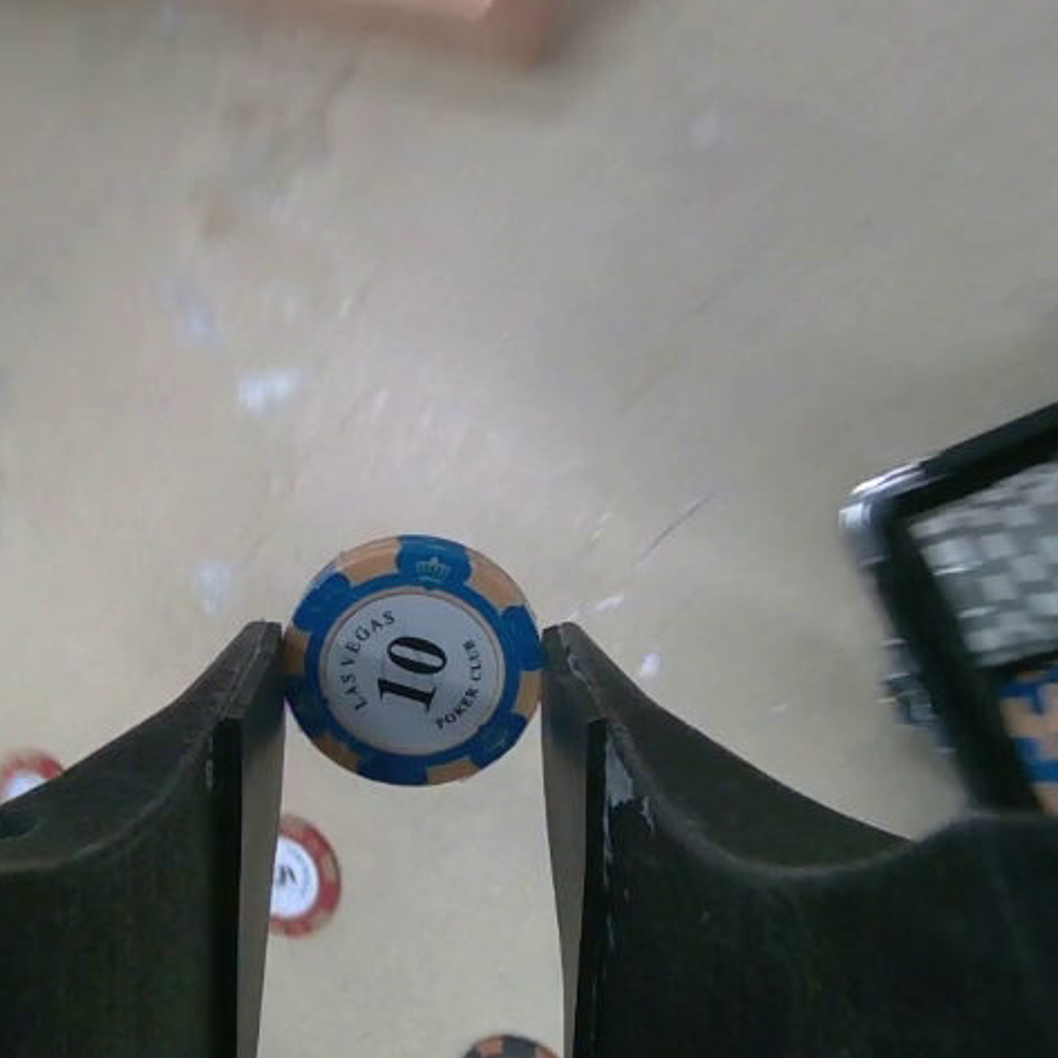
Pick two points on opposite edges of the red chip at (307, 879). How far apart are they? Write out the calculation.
Actual size ≈ 3.7 cm
Endpoints: (302, 935), (312, 826)
Size in the image = √((312 - 302)² + (935 - 826)²) = 109 px
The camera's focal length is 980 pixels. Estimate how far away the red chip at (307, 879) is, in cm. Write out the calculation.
Depth = focal length × actual size / size in the image = 980 × 3.7 / 109 = 33.3 cm
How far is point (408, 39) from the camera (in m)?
0.304
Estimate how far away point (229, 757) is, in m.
0.096
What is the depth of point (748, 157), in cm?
27.7
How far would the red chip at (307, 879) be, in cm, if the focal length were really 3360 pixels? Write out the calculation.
Depth = focal length × actual size / size in the image = 3360 × 3.7 / 109 = 114.1 cm
